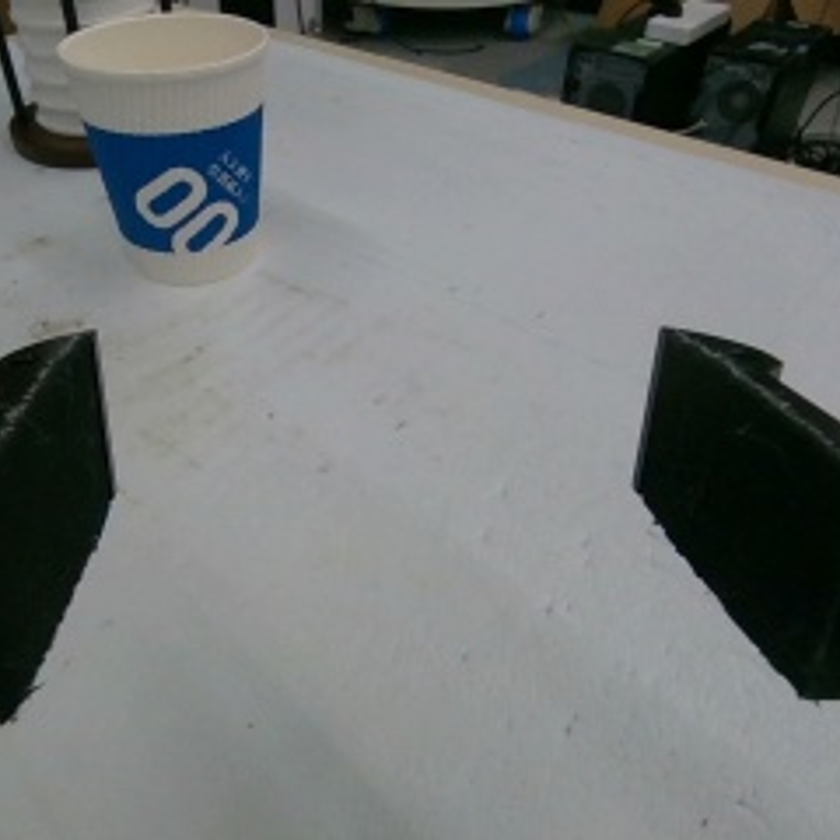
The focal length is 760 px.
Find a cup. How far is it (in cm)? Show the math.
Pixel: (159, 120)
Edges: (88, 142), (259, 151)
Size in the image = √((259 - 88)² + (151 - 142)²) = 171 px
Physical size ≈ 6.6 cm
Depth = focal length · physical size / size in the image = 760 · 6.6 / 171 = 29.3 cm
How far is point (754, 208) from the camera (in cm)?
36.5
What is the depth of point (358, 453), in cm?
24.9
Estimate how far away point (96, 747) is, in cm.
17.9
